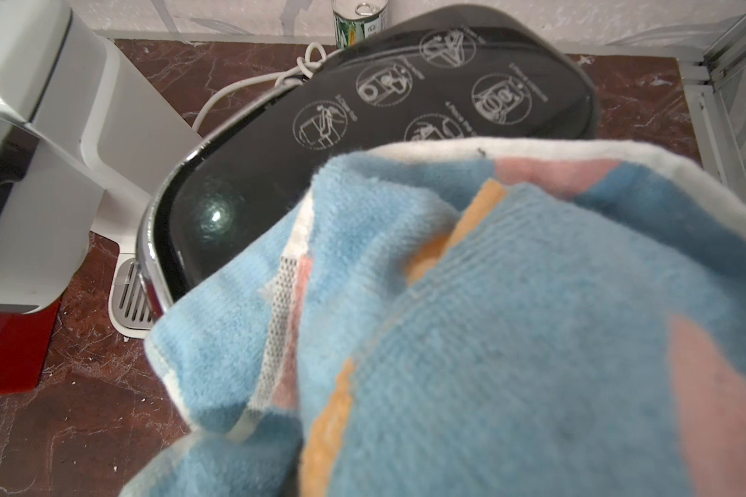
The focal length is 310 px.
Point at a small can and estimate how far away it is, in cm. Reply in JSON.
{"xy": [358, 0], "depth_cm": 40.2}
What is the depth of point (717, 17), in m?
0.392
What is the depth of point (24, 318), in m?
0.331
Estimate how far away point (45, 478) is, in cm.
30.9
